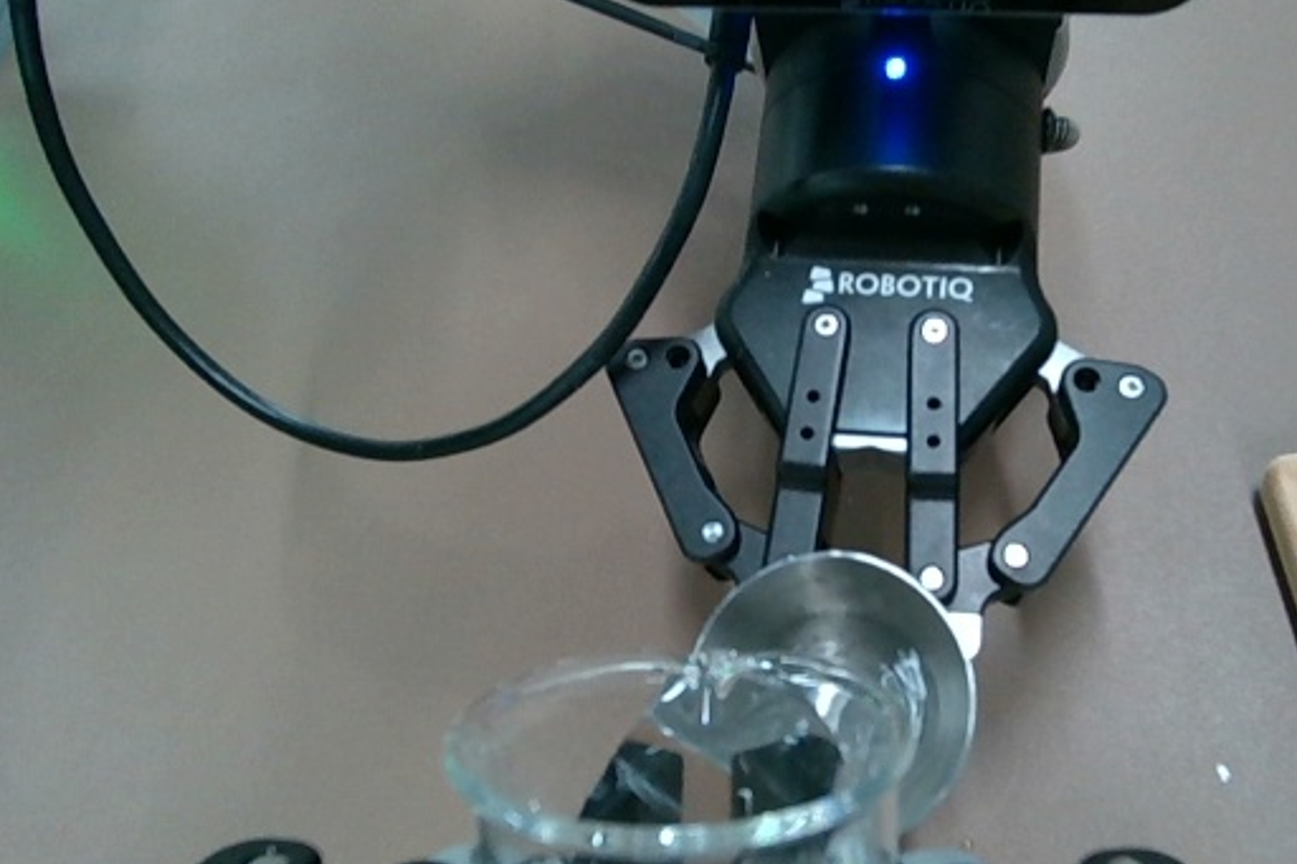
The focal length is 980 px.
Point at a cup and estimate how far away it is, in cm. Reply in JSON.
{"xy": [687, 857], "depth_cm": 10.0}
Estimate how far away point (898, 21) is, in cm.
20.6
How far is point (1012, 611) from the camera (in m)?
0.303
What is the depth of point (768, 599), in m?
0.187
